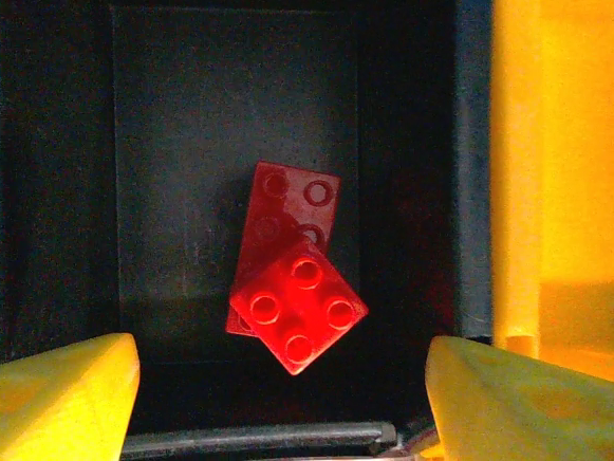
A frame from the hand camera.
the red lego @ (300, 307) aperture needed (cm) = 3
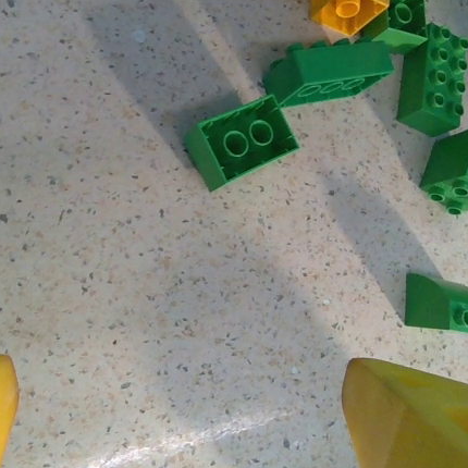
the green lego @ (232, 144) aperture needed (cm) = 3
